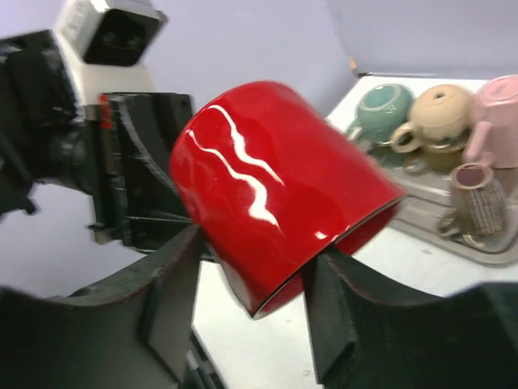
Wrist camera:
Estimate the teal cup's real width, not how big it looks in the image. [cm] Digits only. 8.5
